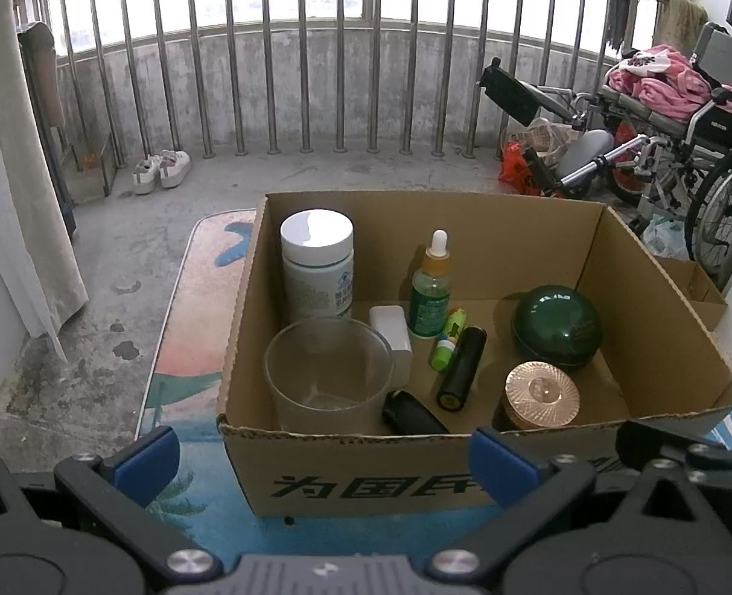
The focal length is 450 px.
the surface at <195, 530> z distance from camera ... 25 cm
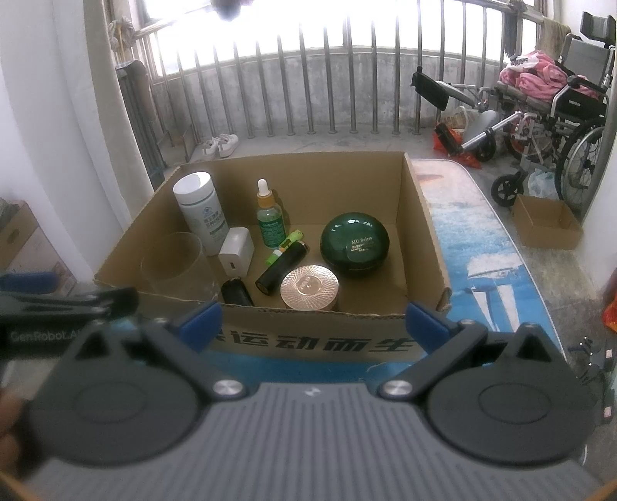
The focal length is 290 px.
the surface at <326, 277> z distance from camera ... 35 cm
